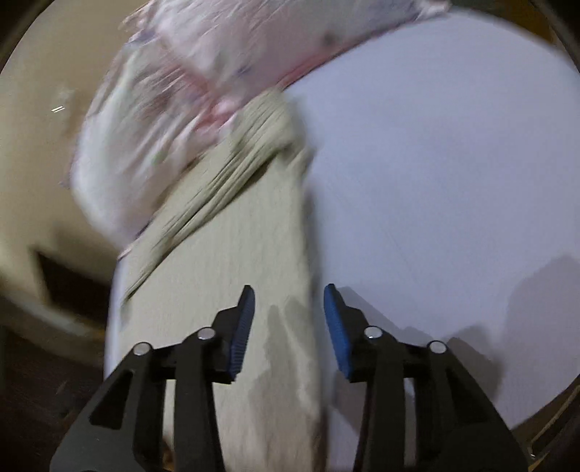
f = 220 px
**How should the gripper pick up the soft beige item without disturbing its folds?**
Gently, supporting it from underneath

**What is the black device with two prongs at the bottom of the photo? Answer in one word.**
Gripper

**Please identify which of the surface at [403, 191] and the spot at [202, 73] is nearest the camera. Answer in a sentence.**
The surface at [403, 191] is closer to the camera.

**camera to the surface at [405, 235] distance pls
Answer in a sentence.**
The surface at [405, 235] sits about 0.108 metres away.

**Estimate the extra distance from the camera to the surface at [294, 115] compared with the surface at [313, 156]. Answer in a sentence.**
I'd say 0.059 metres.

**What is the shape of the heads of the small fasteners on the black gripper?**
Round

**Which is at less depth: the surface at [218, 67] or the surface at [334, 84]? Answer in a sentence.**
The surface at [334, 84] is closer.

